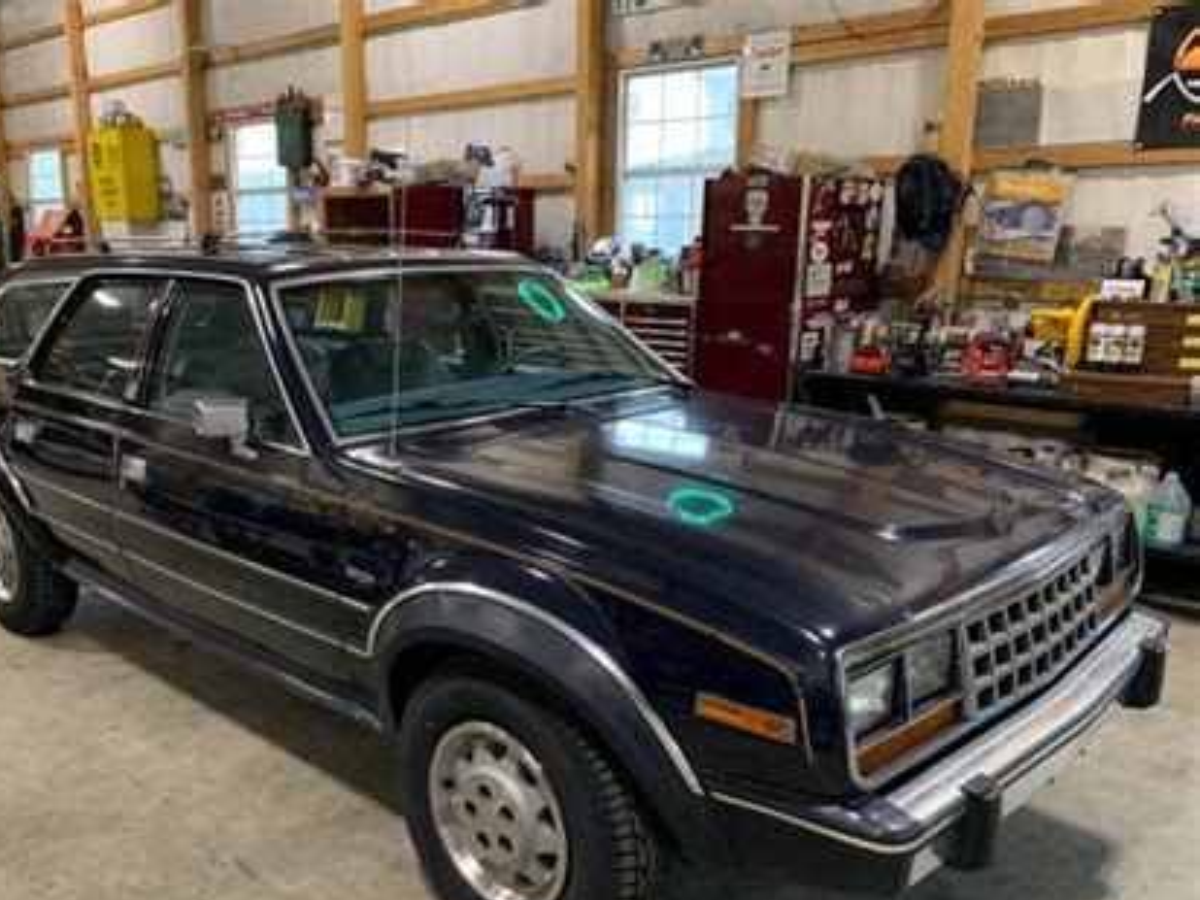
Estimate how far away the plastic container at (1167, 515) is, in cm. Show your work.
Endpoints: (1170, 471), (1165, 549)
Real size ≈ 31.1 cm
Size in the image = √((1170 − 1165)² + (549 − 471)²) = 78 px
Focal length ≈ 1090 px
Distance from the camera = focal length × real size ÷ size in the image = 1090 × 31.1 ÷ 78 = 434.6 cm
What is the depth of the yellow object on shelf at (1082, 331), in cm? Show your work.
Endpoints: (1091, 294), (1067, 369)
Real size ≈ 32.5 cm
Size in the image = √((1091 − 1067)² + (369 − 294)²) = 79 px
Distance from the camera = focal length × real size ÷ size in the image = 1090 × 32.5 ÷ 79 = 448.4 cm
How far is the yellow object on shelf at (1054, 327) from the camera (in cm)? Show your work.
Endpoints: (1028, 321), (1071, 321)
Real size ≈ 19.7 cm
Size in the image = 1071 − 1028 = 43 px
Distance from the camera = focal length × real size ÷ size in the image = 1090 × 19.7 ÷ 43 = 499.4 cm
